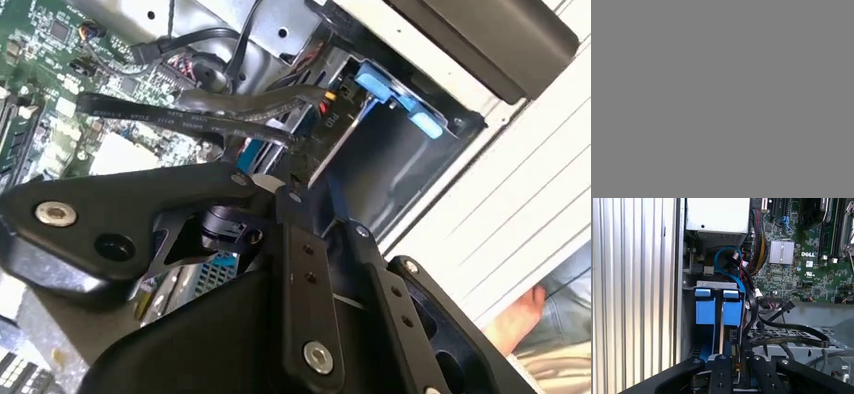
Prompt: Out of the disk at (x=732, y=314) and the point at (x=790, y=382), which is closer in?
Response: the point at (x=790, y=382)

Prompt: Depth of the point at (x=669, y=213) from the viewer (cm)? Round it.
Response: 31 cm

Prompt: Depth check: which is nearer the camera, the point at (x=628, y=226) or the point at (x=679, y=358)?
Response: the point at (x=679, y=358)

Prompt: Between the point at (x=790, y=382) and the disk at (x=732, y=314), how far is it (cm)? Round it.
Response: 9 cm

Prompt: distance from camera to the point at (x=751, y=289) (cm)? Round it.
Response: 24 cm

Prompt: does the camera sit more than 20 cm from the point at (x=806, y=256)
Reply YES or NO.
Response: YES

